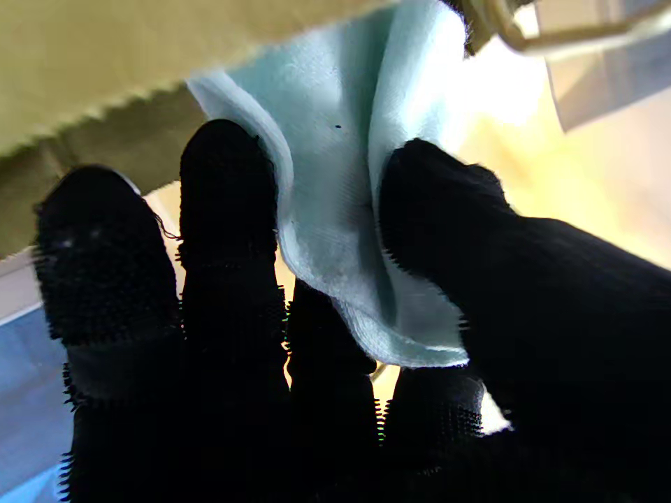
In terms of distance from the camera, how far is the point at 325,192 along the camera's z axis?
97 mm

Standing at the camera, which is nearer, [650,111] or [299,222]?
[299,222]

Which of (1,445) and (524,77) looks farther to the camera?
(524,77)

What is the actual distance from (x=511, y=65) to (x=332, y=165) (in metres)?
0.638

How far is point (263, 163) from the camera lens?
0.093 m

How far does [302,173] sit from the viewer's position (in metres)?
0.096

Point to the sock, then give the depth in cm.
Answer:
[342,210], 9.7 cm

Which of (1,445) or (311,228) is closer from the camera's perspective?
(311,228)

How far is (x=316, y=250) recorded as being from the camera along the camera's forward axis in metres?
0.099

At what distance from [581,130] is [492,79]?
208 mm

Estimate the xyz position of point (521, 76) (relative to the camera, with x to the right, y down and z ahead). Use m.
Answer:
(0.293, -0.277, 0.611)

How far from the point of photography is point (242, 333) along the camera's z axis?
0.095m

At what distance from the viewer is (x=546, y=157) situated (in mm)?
641

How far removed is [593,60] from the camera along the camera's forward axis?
64.9cm

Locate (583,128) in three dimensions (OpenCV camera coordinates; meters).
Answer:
(0.429, -0.212, 0.669)

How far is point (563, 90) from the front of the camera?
0.641 m

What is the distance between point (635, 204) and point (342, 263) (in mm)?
838

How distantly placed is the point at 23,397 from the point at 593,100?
0.870 meters
